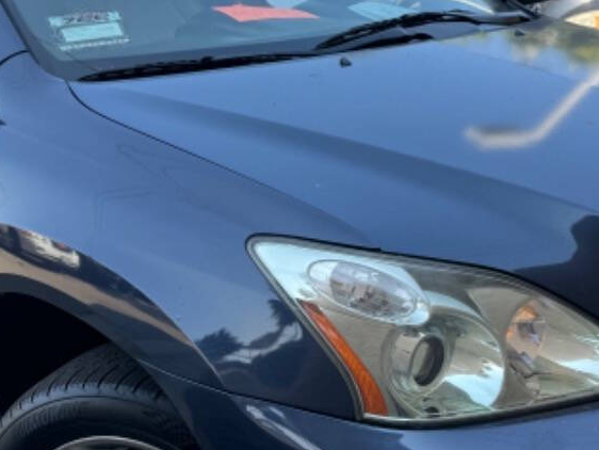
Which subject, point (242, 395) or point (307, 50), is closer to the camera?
point (242, 395)

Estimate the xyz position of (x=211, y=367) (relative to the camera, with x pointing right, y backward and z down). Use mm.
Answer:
(-143, -1981, 233)

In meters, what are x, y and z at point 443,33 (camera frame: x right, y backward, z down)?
(0.37, -3.08, -0.48)

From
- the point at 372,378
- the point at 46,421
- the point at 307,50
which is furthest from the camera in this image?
the point at 307,50

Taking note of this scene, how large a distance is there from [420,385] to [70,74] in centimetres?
111

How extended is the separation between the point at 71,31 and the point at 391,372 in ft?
4.19

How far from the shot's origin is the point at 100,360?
2.30m

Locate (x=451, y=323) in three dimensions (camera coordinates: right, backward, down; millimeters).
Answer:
(241, -1915, 157)

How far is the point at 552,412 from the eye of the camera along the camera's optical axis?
1890 millimetres

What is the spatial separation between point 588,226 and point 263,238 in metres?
0.54

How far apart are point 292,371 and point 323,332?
80 millimetres

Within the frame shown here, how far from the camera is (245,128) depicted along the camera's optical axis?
90.5 inches

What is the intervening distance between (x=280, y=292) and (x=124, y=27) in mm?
1122

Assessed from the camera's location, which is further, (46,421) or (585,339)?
(46,421)

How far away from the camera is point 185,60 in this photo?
272cm

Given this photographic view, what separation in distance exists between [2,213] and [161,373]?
573mm

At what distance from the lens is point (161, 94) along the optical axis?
2.48 metres

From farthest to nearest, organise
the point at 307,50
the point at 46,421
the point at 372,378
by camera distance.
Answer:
the point at 307,50 > the point at 46,421 > the point at 372,378

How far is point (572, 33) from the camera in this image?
127 inches

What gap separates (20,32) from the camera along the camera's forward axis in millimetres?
2671

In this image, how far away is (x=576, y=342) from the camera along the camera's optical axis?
194 cm

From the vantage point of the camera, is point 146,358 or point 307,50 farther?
point 307,50

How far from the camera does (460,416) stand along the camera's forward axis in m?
1.87
